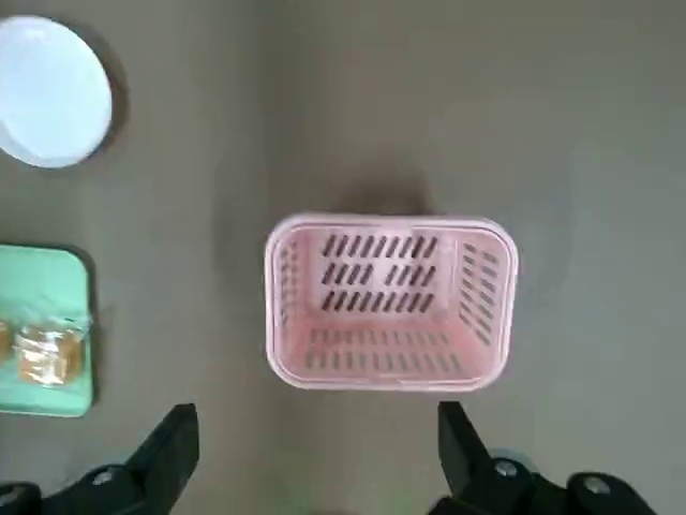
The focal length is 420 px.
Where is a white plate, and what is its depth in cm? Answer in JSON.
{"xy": [56, 93], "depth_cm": 55.2}
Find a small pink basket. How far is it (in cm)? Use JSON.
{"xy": [384, 303], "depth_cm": 61.6}
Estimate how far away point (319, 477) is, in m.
0.68
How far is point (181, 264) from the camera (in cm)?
60.6
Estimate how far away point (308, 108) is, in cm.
55.9
